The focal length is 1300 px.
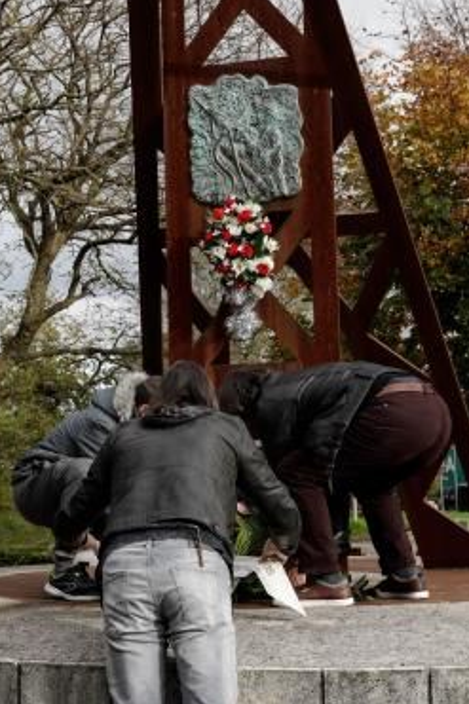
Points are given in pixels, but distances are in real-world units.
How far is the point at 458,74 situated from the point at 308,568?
57.0 ft

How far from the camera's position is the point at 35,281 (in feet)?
62.2

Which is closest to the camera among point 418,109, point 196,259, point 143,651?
point 143,651

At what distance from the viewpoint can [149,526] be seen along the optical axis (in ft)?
14.6

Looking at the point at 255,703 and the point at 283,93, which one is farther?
the point at 283,93

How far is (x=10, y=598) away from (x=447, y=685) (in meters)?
3.01

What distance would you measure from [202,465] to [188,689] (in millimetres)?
758

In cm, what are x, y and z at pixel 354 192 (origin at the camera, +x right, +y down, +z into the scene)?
(214, -286, 2331)

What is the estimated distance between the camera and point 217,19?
8418 millimetres

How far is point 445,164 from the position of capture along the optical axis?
2218cm

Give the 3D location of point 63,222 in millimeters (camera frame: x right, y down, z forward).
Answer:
(-2437, -1841, 18362)

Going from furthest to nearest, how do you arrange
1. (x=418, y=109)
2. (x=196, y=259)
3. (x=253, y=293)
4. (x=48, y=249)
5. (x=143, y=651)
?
(x=418, y=109)
(x=48, y=249)
(x=196, y=259)
(x=253, y=293)
(x=143, y=651)

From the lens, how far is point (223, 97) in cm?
838

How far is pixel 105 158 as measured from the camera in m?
17.8

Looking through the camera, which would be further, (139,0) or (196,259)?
(196,259)

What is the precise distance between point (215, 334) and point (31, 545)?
2322 centimetres

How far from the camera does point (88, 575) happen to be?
269 inches

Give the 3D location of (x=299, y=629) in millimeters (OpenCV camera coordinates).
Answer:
(267, 1153, 5490)

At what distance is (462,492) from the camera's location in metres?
46.0

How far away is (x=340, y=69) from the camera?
806 cm

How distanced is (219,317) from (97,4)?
1082 centimetres

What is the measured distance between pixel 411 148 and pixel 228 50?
5.47 m

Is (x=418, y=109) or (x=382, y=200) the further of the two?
(x=418, y=109)
